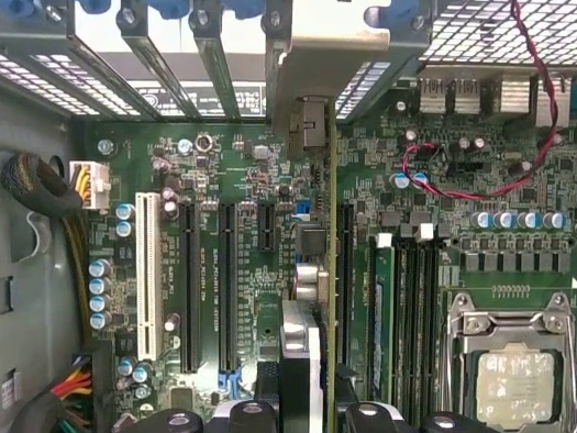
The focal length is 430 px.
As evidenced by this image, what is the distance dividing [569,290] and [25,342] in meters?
0.279

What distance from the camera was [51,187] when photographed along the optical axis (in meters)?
0.186

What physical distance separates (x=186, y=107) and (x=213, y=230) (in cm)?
6.5

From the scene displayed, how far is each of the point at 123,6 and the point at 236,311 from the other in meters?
0.157

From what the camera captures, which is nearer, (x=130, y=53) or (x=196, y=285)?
(x=130, y=53)

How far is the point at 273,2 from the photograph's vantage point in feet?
0.392

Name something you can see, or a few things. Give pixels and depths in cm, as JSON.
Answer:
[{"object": "CPU socket", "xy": [514, 384], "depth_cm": 23.3}, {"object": "gpu", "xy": [302, 400], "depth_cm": 12.1}]

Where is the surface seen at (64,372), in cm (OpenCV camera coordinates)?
(-11.4, 7.9, 21.2)

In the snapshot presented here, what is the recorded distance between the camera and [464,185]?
9.38 inches

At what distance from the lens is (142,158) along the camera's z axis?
23.0 cm

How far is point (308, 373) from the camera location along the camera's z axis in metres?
0.122

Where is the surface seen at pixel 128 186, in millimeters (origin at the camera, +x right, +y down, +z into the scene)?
(-85, -16, 229)

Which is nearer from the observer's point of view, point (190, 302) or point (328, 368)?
point (328, 368)

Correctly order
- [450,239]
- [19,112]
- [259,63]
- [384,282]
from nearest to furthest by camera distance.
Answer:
[259,63]
[19,112]
[384,282]
[450,239]

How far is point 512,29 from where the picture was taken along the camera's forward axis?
0.158 meters

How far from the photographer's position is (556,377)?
0.779 ft

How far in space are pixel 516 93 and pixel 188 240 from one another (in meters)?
0.178

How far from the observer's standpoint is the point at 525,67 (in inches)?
7.96
